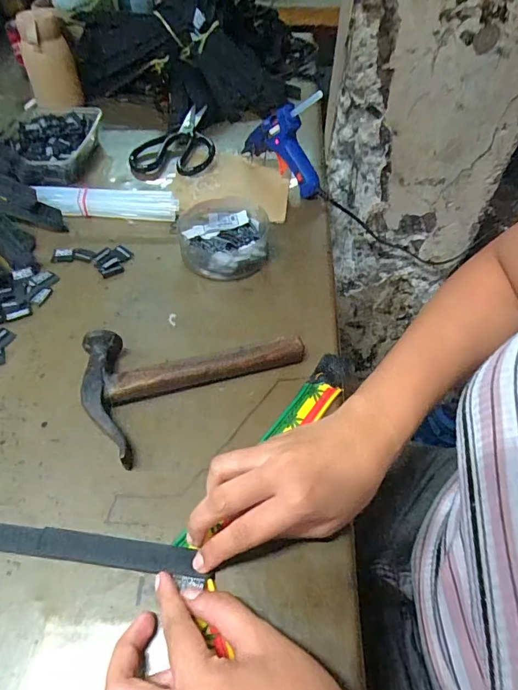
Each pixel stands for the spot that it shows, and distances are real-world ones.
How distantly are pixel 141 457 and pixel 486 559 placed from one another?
0.235m

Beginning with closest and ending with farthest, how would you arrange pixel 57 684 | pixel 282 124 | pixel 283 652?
pixel 283 652, pixel 57 684, pixel 282 124

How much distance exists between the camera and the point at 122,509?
302 millimetres

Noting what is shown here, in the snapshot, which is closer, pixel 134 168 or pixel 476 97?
pixel 476 97

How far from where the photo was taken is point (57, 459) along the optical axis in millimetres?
327

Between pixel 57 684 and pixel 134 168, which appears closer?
pixel 57 684

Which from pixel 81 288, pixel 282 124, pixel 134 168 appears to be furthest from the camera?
pixel 134 168

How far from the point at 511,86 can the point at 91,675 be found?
0.616m

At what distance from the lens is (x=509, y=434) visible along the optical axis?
0.203 metres

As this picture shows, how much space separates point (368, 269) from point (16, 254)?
1.530ft

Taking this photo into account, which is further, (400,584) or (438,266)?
(438,266)

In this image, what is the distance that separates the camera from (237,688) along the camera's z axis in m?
0.194

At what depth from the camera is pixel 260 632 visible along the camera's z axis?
22.5 centimetres

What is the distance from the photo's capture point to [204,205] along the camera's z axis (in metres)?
0.494

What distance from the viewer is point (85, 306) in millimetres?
430

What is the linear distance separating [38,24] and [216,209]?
501 mm

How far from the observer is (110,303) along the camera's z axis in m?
0.435

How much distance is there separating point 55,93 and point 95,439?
2.322 feet

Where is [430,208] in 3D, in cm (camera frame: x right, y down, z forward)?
(22.5, -17.9, 56.5)

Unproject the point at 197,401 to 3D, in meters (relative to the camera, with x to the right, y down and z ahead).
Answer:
(-0.051, 0.047, 0.358)

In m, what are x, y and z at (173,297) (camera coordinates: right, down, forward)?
(-0.088, -0.049, 0.442)

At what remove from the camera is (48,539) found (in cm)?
28.7

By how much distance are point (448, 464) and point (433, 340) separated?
18.8 cm
